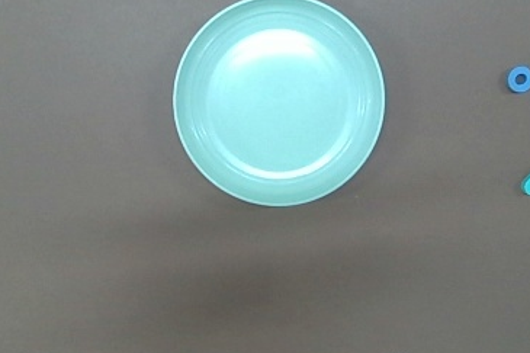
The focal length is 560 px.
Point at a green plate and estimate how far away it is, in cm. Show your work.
Location: (279, 99)
Opposite edges: (172, 100), (385, 100)
Size in pixels = 385 - 172 = 213 px
Actual size ~ 19.9 cm
Distance = focal length * actual size / size in pixels = 560 * 19.9 / 213 = 52.3 cm
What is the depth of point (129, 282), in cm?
57.9
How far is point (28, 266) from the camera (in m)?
0.577
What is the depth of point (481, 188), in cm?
56.2
